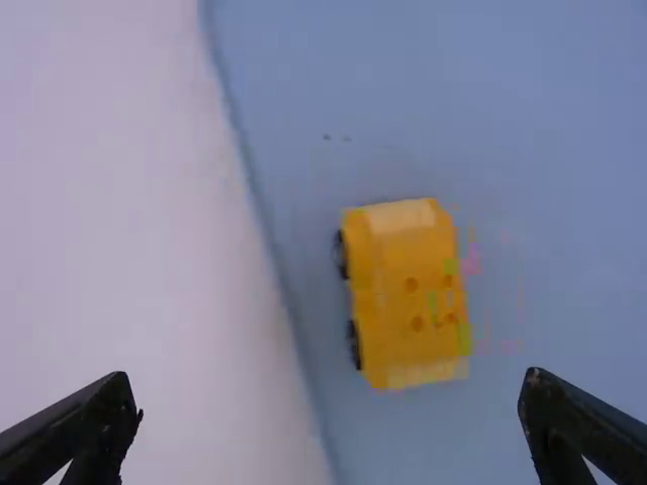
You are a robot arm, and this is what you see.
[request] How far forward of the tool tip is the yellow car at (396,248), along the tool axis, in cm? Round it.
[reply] 10cm
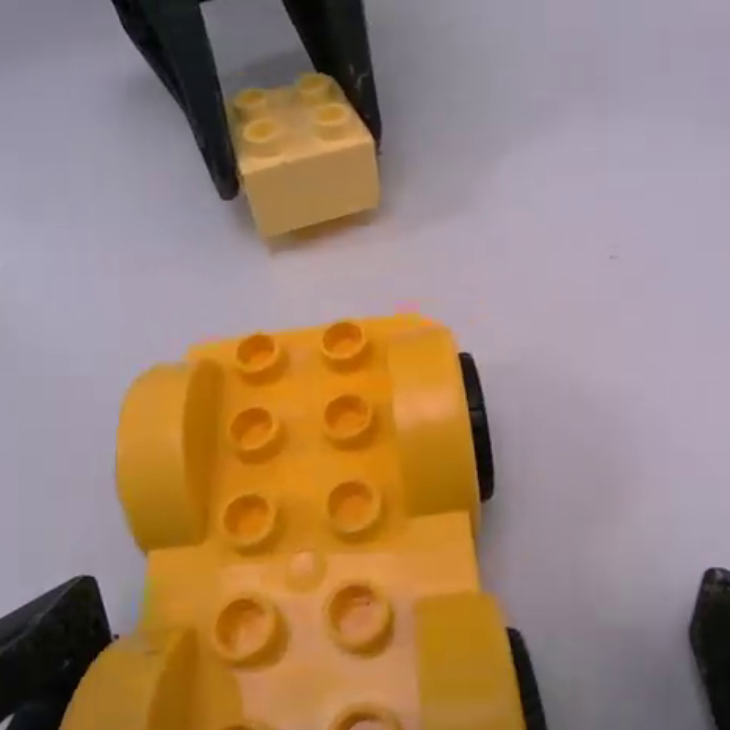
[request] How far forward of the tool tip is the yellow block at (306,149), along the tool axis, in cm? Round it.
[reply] 8cm
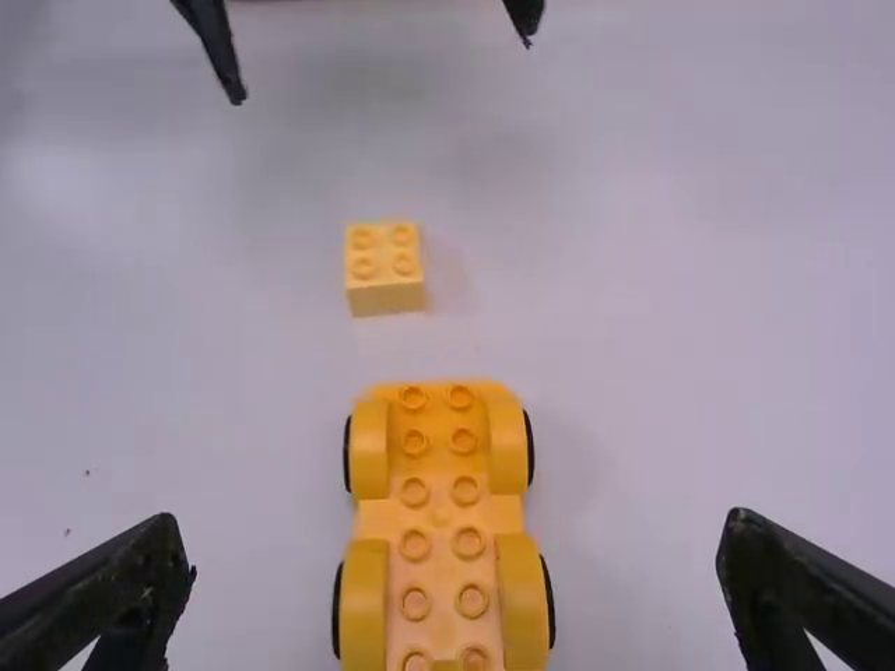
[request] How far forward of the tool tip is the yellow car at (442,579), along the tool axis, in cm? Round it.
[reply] 4cm
